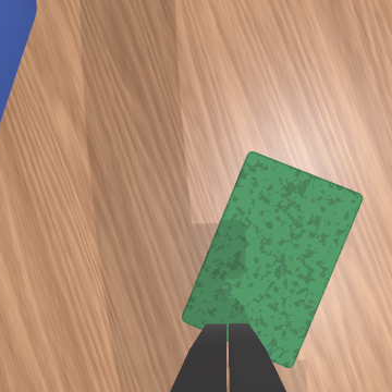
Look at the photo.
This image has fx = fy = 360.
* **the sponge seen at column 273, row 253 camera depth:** 16 centimetres.
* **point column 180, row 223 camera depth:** 20 centimetres.
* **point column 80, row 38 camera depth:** 21 centimetres.
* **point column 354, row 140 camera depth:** 18 centimetres.
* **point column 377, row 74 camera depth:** 18 centimetres.
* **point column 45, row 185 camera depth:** 21 centimetres.
